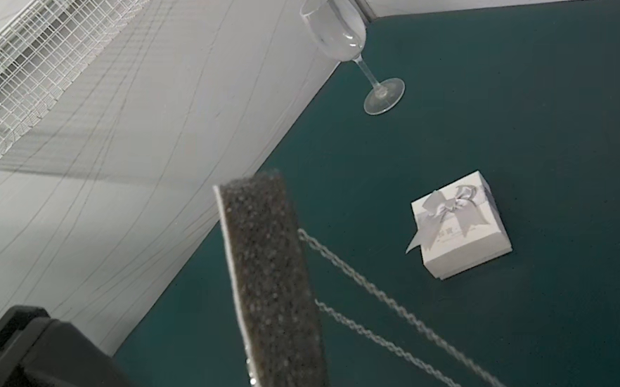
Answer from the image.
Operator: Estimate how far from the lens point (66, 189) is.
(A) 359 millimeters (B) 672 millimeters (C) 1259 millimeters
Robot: (B)
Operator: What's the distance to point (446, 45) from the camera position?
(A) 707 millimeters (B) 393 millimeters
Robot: (A)
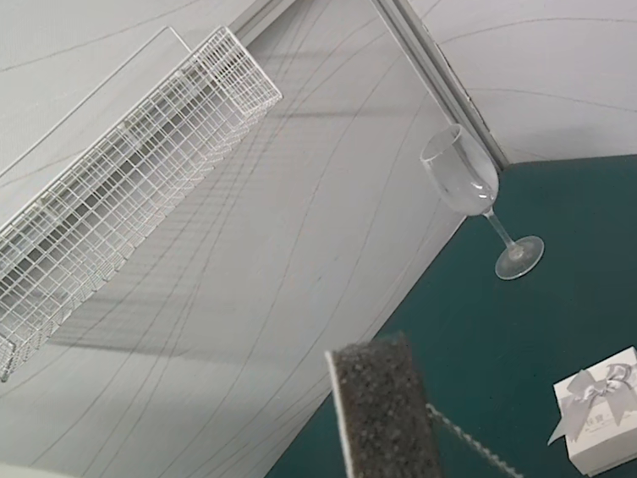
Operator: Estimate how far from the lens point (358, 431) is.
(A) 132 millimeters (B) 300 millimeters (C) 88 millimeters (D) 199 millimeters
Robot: (C)
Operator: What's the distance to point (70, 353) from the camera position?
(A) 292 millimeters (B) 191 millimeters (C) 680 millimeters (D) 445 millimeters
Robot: (C)
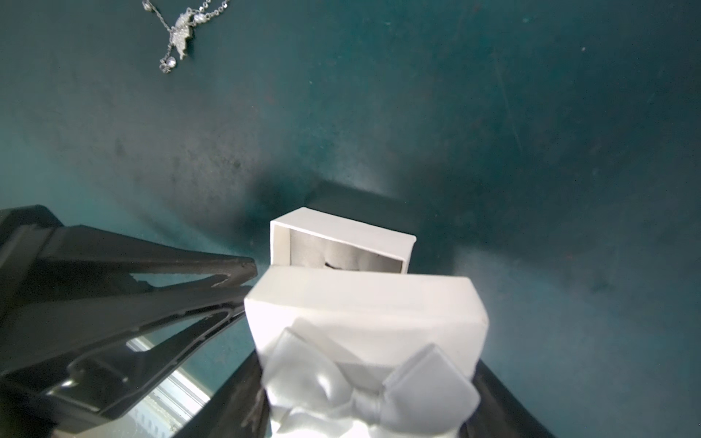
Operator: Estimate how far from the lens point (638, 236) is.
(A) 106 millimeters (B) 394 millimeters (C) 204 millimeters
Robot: (A)
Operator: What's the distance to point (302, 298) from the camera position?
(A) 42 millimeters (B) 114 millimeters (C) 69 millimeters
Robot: (C)
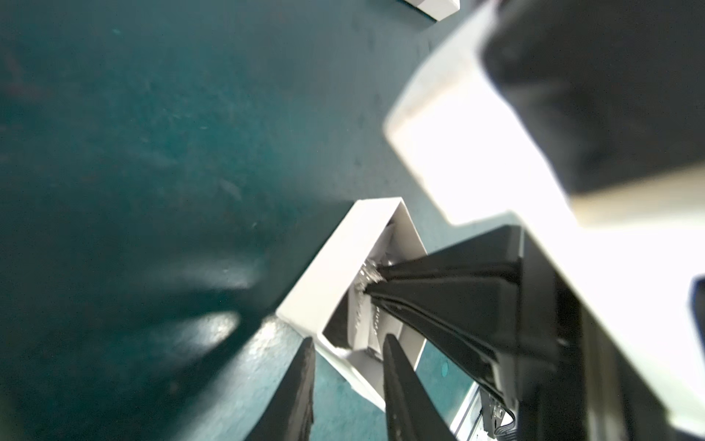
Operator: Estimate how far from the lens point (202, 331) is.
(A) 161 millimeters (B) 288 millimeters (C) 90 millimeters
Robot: (C)
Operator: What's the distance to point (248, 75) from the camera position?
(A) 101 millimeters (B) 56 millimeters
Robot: (A)
